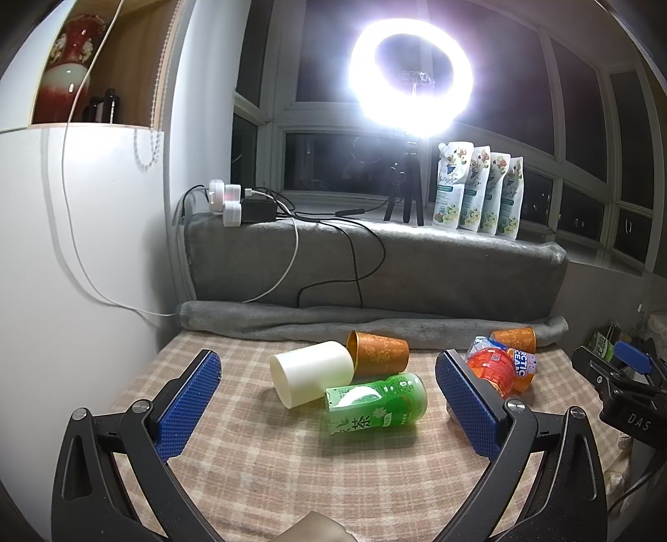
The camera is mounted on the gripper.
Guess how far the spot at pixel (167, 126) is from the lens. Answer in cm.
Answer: About 35.6 cm
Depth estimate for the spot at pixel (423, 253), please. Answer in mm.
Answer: About 410 mm
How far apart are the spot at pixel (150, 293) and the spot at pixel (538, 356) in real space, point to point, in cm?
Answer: About 76.1 cm
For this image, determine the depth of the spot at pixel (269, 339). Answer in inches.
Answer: About 16.7 in
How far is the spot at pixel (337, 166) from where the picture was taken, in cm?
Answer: About 109.1 cm
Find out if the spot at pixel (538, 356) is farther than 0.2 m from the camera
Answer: Yep
